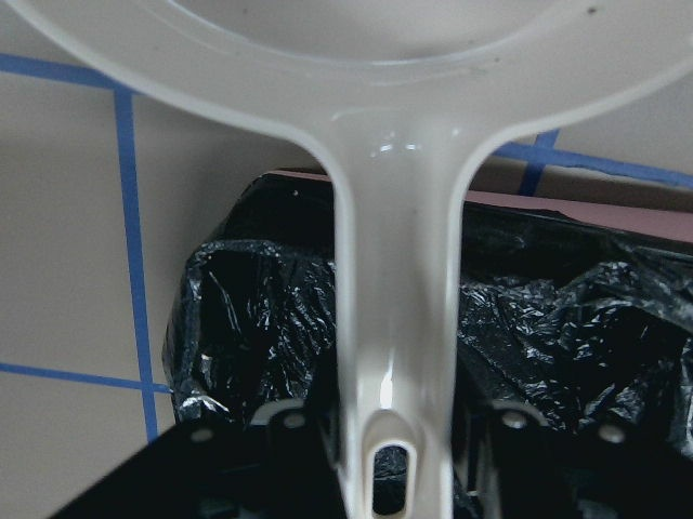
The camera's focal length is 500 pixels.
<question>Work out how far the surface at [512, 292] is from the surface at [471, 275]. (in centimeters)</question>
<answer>Roughly 1.8 cm in a straight line.</answer>
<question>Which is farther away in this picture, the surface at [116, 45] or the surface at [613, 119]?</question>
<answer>The farther one is the surface at [613, 119].</answer>
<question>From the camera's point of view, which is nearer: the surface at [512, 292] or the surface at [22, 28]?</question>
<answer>The surface at [512, 292] is closer.</answer>
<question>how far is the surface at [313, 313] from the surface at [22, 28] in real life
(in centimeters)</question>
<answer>approx 21.3 cm</answer>
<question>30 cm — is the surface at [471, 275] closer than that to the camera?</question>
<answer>yes</answer>
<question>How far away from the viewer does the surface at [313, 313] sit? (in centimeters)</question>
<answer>The surface at [313, 313] sits about 22.1 cm away.</answer>
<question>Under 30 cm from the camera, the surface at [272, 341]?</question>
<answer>yes</answer>
